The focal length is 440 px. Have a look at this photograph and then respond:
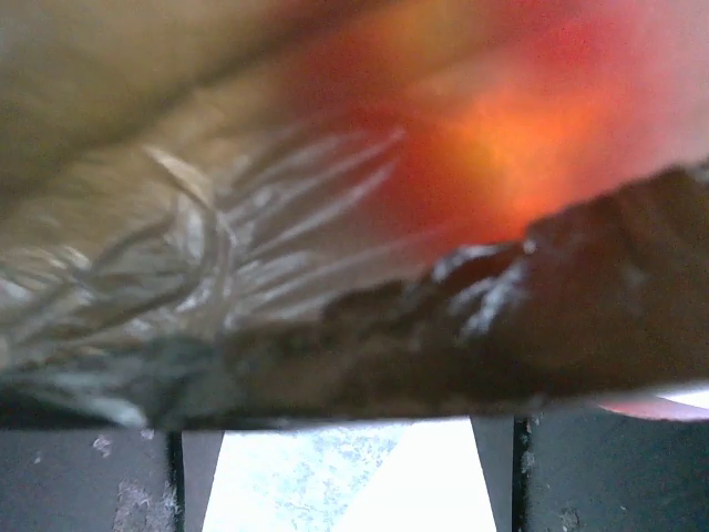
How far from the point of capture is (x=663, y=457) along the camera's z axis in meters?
0.05

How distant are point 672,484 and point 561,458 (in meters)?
0.02

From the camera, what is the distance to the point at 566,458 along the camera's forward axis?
2.92 inches

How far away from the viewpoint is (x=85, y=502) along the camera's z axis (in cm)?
6.6

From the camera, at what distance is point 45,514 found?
5.9cm

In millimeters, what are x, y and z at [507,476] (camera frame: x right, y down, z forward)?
(37, 49, 102)

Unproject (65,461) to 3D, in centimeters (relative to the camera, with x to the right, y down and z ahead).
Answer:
(-4.1, 2.8, 6.1)

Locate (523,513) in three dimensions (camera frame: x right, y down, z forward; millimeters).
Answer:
(37, 53, 93)

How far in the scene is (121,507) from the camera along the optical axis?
2.94 inches

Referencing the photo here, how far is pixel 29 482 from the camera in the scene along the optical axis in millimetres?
56

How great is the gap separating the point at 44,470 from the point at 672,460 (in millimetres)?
80

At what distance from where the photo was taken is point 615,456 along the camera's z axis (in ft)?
0.20

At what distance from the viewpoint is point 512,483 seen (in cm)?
9.9

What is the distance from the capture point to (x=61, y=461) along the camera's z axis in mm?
60
